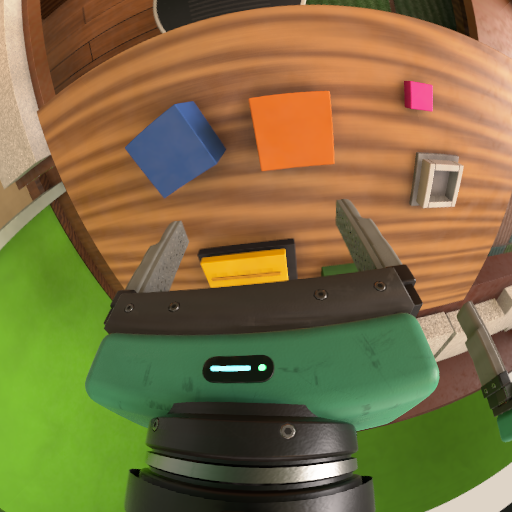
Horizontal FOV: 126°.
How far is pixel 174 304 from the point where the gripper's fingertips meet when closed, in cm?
10.0

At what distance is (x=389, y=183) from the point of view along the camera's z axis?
0.369 meters

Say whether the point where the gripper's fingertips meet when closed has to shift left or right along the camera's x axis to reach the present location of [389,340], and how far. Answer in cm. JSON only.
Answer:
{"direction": "right", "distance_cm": 3.4}

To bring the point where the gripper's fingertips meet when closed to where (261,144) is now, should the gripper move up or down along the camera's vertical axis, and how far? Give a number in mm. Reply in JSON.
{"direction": "up", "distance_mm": 111}

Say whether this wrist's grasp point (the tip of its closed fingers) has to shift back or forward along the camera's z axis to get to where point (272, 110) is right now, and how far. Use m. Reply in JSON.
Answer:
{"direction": "forward", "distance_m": 0.070}

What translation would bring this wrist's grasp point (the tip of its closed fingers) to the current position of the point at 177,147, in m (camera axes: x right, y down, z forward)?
(-0.105, -0.118, 0.108)

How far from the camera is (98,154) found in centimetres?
34.5

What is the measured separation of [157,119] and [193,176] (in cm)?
9.5

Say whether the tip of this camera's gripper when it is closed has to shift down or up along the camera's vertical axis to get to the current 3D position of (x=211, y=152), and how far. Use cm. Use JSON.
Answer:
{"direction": "up", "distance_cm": 11.2}

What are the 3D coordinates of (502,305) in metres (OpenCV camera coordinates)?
(1.956, 0.393, 1.057)

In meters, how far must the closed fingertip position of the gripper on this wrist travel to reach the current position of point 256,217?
0.274

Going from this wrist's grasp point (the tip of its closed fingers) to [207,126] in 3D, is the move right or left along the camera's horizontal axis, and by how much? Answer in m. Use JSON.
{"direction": "left", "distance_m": 0.075}

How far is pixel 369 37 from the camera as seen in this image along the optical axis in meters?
0.209

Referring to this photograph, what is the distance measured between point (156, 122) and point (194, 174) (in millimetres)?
91

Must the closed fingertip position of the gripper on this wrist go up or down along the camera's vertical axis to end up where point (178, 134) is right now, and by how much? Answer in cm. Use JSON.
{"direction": "up", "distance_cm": 13.1}

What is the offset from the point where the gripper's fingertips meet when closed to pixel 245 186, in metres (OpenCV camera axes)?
(-0.020, -0.096, 0.230)

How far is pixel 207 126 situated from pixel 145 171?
114 millimetres

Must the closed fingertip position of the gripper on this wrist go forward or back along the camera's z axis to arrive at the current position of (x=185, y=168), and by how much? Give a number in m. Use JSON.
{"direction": "forward", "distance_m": 0.127}

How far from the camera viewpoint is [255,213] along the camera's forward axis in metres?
0.427

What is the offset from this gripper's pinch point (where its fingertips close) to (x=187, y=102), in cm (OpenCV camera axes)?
(-10.0, -19.5, 10.9)
